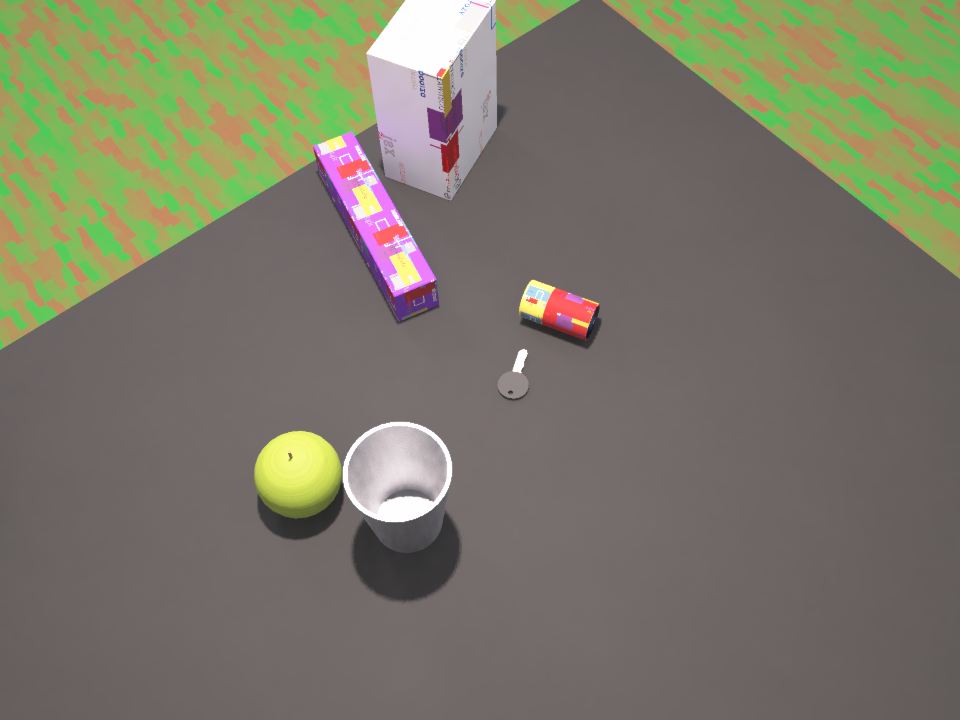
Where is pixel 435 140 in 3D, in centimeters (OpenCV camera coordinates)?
(-3.8, -19.0, 91.7)

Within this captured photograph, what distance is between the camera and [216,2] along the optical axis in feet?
7.346

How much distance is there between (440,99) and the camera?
2.851ft

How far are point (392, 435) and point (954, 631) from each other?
0.432 meters

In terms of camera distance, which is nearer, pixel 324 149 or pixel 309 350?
pixel 309 350

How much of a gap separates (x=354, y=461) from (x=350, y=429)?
109mm

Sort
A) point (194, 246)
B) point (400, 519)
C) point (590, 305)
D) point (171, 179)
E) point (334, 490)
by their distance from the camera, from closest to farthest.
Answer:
point (400, 519), point (334, 490), point (590, 305), point (194, 246), point (171, 179)

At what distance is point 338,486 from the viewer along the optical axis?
80.6 centimetres

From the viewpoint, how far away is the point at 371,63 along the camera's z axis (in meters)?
0.872

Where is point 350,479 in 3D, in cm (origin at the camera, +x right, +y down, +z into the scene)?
(-9.2, 8.5, 75.0)

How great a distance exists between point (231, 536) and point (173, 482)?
0.227ft

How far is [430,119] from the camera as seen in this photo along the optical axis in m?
0.896

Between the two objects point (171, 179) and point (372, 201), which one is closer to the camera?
point (372, 201)

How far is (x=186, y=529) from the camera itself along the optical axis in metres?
0.824

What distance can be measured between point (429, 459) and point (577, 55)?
19.55 inches

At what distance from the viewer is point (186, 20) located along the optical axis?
2.214 m

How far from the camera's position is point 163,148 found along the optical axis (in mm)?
2037
